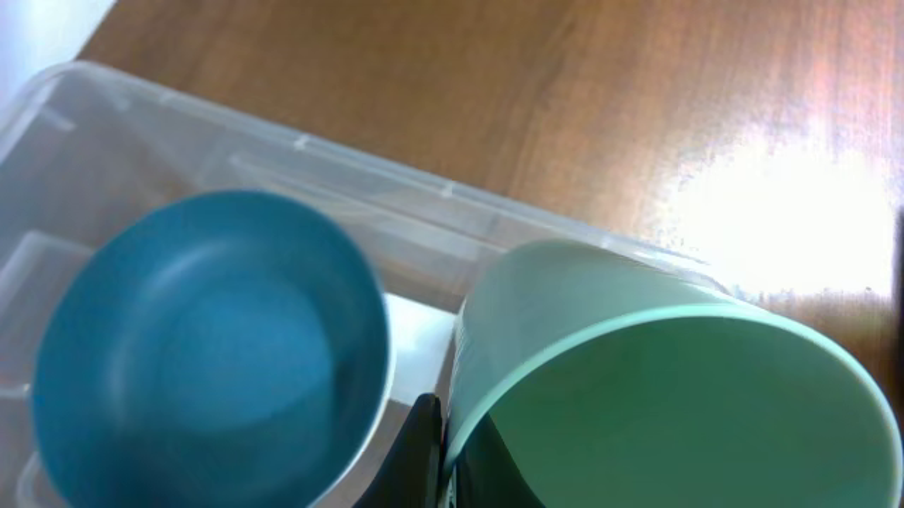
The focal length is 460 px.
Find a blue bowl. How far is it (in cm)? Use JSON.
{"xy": [212, 378], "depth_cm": 30.2}
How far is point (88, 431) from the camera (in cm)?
26.4
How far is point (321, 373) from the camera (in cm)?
30.2
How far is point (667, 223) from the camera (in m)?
0.37
